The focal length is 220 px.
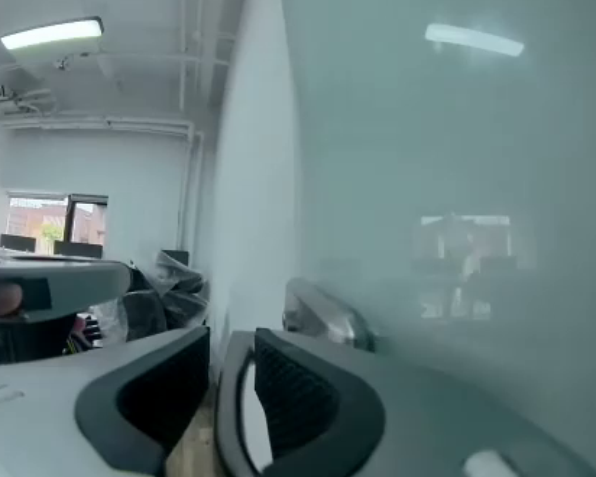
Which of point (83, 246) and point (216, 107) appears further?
point (216, 107)

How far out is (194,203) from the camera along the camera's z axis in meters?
2.986

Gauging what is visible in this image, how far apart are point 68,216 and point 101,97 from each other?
82.85 inches

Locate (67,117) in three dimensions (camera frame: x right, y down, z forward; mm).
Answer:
(-3357, -1864, 1813)

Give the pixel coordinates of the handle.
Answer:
(323, 311)

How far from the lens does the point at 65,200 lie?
85.97 inches

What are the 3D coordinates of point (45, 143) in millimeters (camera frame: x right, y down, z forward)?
(-4033, -1576, 1850)

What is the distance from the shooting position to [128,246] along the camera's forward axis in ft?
8.316

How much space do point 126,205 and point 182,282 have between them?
7.960 feet

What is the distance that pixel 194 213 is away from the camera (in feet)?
9.779

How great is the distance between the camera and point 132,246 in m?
2.564

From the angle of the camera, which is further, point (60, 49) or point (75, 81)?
point (75, 81)

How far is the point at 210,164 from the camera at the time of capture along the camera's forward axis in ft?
10.243

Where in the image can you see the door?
(467, 191)

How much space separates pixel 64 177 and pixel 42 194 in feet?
1.696

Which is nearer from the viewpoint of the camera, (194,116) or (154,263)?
(154,263)

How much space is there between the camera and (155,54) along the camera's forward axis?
1522 millimetres

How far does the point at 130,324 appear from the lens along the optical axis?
1.077 metres

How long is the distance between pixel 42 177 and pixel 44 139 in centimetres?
70.1
